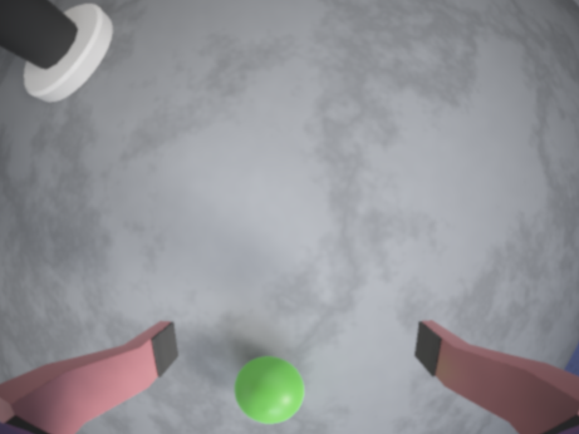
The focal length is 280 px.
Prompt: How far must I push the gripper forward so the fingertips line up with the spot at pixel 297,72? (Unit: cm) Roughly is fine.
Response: Around 5 centimetres forward.

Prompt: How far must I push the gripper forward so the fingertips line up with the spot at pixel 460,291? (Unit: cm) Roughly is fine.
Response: Around 6 centimetres forward.

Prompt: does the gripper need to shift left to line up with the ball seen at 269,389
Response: Yes

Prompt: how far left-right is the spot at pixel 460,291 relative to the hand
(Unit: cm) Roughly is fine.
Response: 11 centimetres to the right, approximately.

